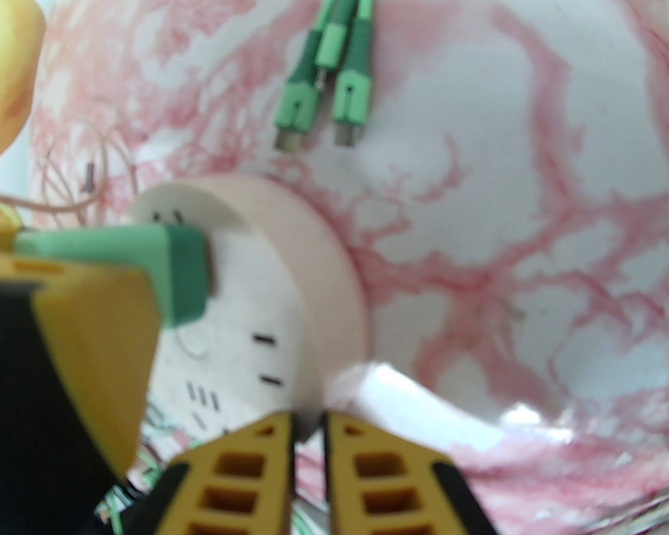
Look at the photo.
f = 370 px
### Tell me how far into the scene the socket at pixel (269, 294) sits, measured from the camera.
8.6 centimeters

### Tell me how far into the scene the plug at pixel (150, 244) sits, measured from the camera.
7.3 centimeters

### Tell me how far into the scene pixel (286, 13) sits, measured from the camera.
9.6 centimeters

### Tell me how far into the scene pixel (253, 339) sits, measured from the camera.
9.2 centimeters

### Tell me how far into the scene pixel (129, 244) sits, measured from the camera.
6.8 centimeters

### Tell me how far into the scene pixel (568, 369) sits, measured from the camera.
7.9 centimeters

